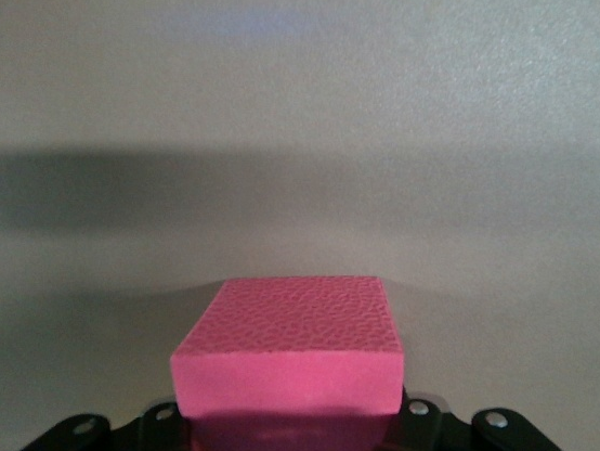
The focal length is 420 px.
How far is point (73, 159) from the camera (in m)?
0.153
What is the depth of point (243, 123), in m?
0.151
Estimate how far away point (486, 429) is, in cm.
10.3
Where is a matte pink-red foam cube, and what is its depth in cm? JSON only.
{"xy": [278, 345], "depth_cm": 10.9}
